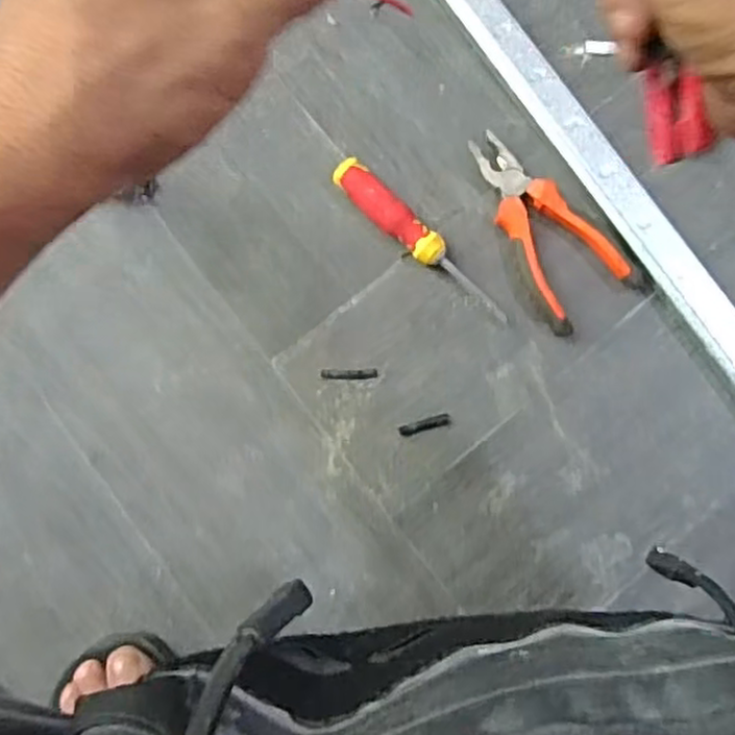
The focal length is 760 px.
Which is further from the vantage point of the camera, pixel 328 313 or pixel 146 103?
pixel 328 313

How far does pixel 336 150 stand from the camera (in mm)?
622

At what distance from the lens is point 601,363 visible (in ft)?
1.984

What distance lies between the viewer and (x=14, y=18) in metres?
0.194

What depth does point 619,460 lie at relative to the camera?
0.600 m

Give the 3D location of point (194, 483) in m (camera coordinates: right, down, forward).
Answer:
(-0.131, 0.084, 0.602)

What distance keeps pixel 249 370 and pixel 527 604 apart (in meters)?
0.277

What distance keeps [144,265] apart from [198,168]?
91 millimetres

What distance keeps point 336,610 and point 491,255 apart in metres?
0.297

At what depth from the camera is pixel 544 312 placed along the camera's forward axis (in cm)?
59.4

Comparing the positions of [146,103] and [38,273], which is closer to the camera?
[146,103]

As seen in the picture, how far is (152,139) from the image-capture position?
7.96 inches

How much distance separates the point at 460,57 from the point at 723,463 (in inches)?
15.72

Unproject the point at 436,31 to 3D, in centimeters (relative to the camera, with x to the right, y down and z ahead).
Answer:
(6.1, -29.7, 63.7)

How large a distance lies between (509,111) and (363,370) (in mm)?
254

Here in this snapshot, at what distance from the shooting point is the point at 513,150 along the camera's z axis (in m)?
0.618

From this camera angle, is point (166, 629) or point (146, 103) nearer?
point (146, 103)

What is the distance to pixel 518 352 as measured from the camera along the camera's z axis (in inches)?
23.90

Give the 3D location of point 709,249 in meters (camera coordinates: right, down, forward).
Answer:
(0.283, -0.100, 0.609)

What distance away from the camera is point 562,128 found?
1.992 ft

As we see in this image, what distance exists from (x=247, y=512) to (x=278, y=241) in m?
0.214
